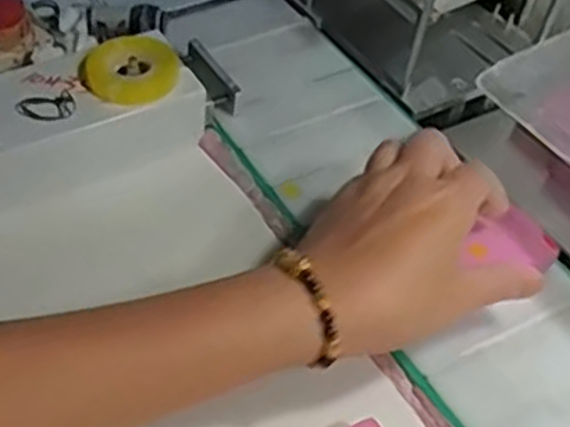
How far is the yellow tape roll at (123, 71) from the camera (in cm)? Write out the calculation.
Edge pixels: (79, 71), (180, 71)
Actual span ≈ 6.3 cm
Span in pixels = 180 − 79 = 101 px
Focal length ≈ 810 px
Depth = focal length × actual span / span in pixels = 810 × 6.3 / 101 = 50.5 cm
